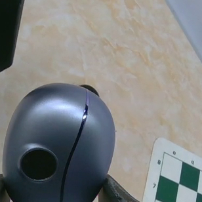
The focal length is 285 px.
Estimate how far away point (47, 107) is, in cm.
11.1
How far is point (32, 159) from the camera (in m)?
0.115
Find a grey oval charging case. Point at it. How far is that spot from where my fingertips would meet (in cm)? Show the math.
Where the fingertips would meet: at (56, 181), depth: about 14.9 cm
Grey oval charging case: at (59, 150), depth: about 11.3 cm
Forward = object depth - fingertip depth = 11.3 - 14.9 = -3.6 cm
Right of the fingertips: about 0.2 cm
Down from the fingertips: about -1.7 cm
Distance = sqrt(forward^2 + right^2 + down^2) = sqrt((-3.6)^2 + 0.2^2 + (-1.7)^2) = 4.0 cm
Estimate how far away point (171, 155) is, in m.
0.433
